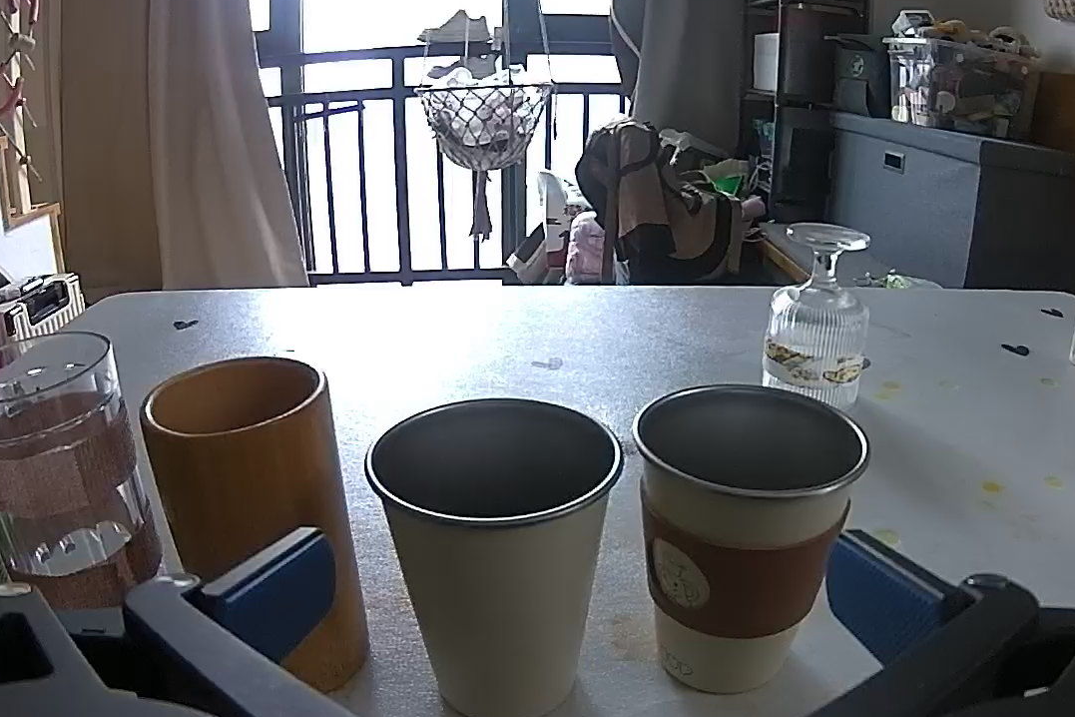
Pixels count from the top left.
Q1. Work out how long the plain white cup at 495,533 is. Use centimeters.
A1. 11 centimeters

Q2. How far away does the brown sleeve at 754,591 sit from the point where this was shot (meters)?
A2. 0.24 meters

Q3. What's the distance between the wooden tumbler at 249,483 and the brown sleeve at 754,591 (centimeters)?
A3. 17 centimeters

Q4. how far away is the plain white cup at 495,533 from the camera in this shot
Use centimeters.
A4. 21 centimeters

